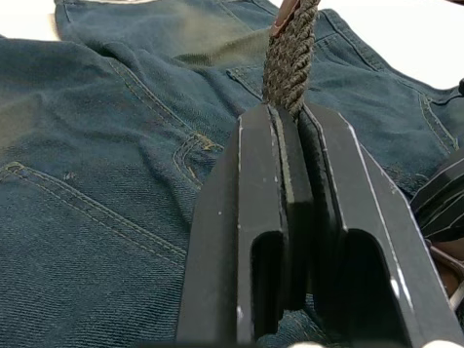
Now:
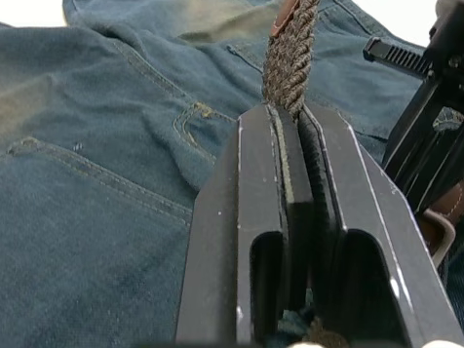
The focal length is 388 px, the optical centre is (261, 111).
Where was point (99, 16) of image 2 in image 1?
[95, 31]
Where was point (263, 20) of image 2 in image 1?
[263, 46]
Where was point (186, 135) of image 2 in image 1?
[187, 171]
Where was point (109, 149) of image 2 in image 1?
[103, 181]
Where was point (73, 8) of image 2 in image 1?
[66, 19]
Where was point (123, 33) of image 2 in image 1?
[120, 52]
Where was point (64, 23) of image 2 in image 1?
[57, 38]
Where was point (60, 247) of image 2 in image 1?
[47, 295]
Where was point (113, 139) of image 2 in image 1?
[107, 170]
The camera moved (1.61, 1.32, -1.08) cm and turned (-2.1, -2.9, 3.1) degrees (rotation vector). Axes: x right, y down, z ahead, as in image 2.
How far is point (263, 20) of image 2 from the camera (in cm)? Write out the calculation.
Same point in image 1: (263, 46)
Lens distortion: small
Corrected for the turn = (263, 46) rotated by (2.1, 2.9, -3.1) degrees = (279, 31)
Shift in x = 279 − 263 = 16 px
Pixels from centre = 279 − 261 = 18 px
Depth = (focal length × move right − pixels from centre × move ahead) / shift = (388 × 1.61 − 18 × (-1.08)) / 16 = (624.68 − (-19.44)) / 16 = 644.12 / 16 = 40.3 cm
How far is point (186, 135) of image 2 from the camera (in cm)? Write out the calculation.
Same point in image 1: (187, 171)
Lens distortion: small
Corrected for the turn = (187, 171) rotated by (2.1, 2.9, -3.1) degrees = (210, 159)
Shift in x = 210 − 186 = 24 px
Pixels from centre = 210 − 261 = -51 px
Depth = (focal length × move right − pixels from centre × move ahead) / shift = (388 × 1.61 − (-51) × (-1.08)) / 24 = (624.68 − 55.08) / 24 = 569.6 / 24 = 23.7 cm
